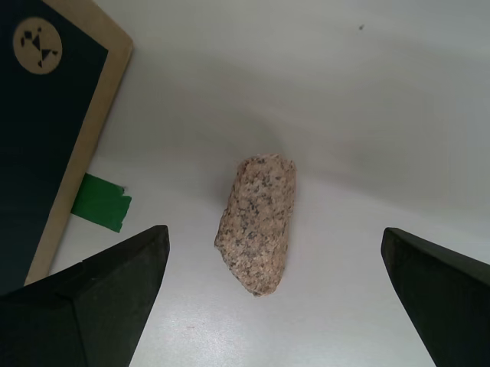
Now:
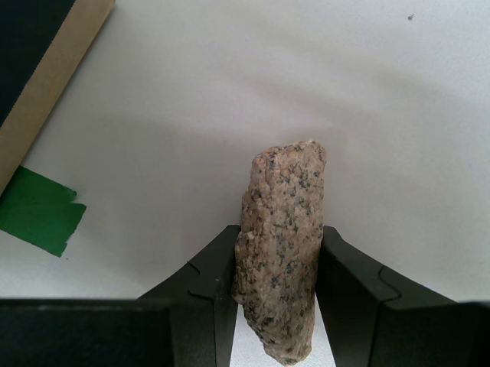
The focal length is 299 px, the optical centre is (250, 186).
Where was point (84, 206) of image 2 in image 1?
[130, 197]
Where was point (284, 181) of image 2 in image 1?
[248, 182]
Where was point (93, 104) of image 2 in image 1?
[127, 124]
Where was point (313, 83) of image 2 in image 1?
[285, 94]
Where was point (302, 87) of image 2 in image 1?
[277, 98]
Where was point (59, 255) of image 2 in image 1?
[118, 231]
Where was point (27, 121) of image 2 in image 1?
[86, 143]
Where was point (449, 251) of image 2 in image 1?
[390, 217]
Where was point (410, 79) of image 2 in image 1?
[363, 83]
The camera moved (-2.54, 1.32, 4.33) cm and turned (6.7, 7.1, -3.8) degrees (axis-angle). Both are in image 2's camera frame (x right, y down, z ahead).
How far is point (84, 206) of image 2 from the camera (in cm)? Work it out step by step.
In image 1: (130, 197)
Lens distortion: small
Without the rotation = (130, 197) rotated by (-6.7, -7.1, 3.8) degrees = (81, 224)
Disparity in y = 224 - 206 = 18 px
Pixels from centre = 224 - 186 = 38 px
Depth = (focal length * move down - pixels from centre * move ahead) / disparity = (299 * 1.32 - 38 * 4.33) / 18 = (394.68 - 164.54) / 18 = 230.14 / 18 = 12.8 cm
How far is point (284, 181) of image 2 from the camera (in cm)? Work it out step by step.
In image 1: (248, 182)
Lens distortion: small
Without the rotation = (248, 182) rotated by (-6.7, -7.1, 3.8) degrees = (210, 216)
Disparity in x = 210 - 284 = -74 px
Pixels from centre = 210 - 250 = -40 px
Depth = (focal length * move right - pixels from centre * move ahead) / disparity = (299 * (-2.54) - (-40) * 4.33) / (-74) = (-759.46 - (-173.2)) / (-74) = -586.26 / (-74) = 7.9 cm
